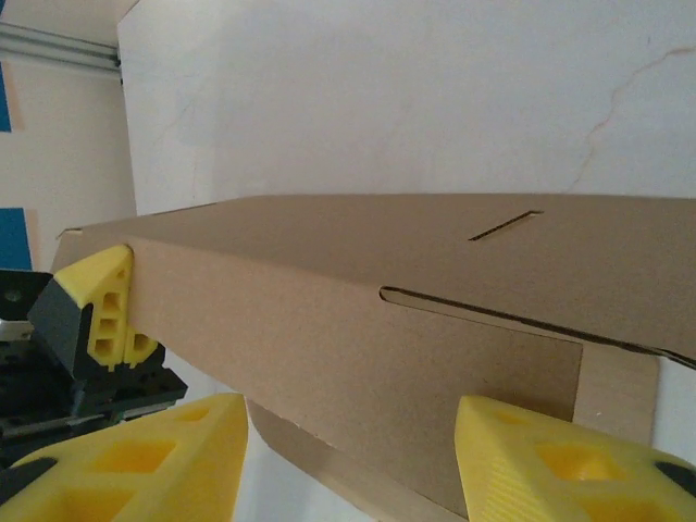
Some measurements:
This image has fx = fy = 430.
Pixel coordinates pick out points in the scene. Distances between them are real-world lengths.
**Measure how far the spot at <277, 409> and the spot at <498, 494> are from each other.**
Approx. 8.5cm.

**Measure how far the spot at <542, 458> and the spot at <423, 432> are from each other.**
Approx. 3.7cm.

**Measure how far the spot at <395, 288> and the spot at <211, 358> are from each other.**
Approx. 9.3cm.

**I need to know: is the spot at <423, 432> nearer the camera than the spot at <625, 102> is? (Y/N)**
Y.

**I'd like the distance from the camera to the spot at <211, 358>.**
Approx. 17.1cm.

**what depth is the spot at <498, 494> at**
Approx. 7.0cm.

